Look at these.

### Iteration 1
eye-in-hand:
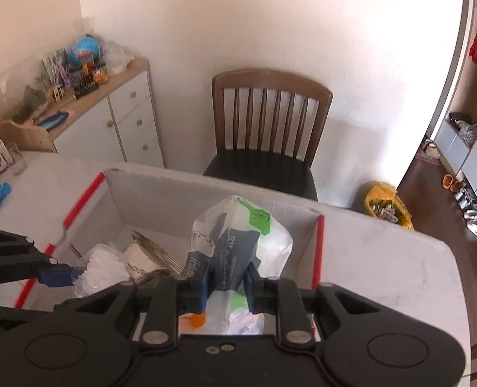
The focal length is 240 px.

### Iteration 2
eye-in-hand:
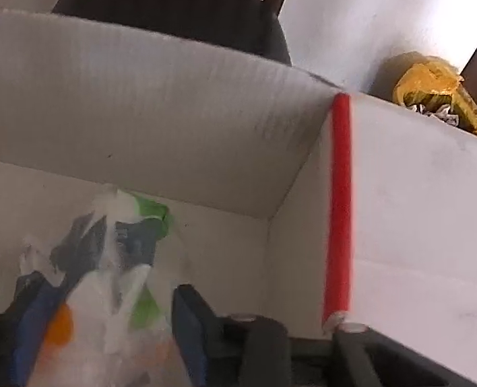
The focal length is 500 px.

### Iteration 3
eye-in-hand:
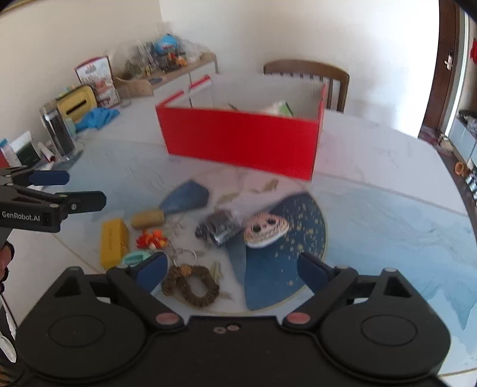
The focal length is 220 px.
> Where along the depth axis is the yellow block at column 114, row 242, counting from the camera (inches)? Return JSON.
{"estimate_in": 9.9}
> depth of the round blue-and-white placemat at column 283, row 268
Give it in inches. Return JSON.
{"estimate_in": 9.7}
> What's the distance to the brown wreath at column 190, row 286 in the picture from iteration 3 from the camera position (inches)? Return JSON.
{"estimate_in": 9.4}
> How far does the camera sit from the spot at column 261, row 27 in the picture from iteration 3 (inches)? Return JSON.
{"estimate_in": 36.3}
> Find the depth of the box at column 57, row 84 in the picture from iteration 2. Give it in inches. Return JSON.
{"estimate_in": 8.3}
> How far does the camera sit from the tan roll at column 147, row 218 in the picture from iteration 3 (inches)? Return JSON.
{"estimate_in": 11.7}
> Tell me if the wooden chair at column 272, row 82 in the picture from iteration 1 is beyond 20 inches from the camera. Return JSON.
{"estimate": true}
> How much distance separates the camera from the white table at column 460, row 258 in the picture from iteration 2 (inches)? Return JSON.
{"estimate_in": 12.3}
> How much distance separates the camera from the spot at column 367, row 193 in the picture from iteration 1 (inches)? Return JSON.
{"estimate_in": 43.6}
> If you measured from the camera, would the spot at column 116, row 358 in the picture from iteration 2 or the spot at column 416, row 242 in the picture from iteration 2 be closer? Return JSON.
{"estimate": "spot at column 116, row 358 in the picture from iteration 2"}
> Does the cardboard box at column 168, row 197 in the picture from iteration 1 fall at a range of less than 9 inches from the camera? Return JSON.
{"estimate": false}
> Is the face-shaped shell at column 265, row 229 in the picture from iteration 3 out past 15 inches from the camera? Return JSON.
{"estimate": false}
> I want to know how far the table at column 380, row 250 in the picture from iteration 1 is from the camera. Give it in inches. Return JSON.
{"estimate_in": 13.5}
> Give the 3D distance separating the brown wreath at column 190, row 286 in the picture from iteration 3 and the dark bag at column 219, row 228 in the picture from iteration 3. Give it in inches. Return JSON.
{"estimate_in": 3.0}
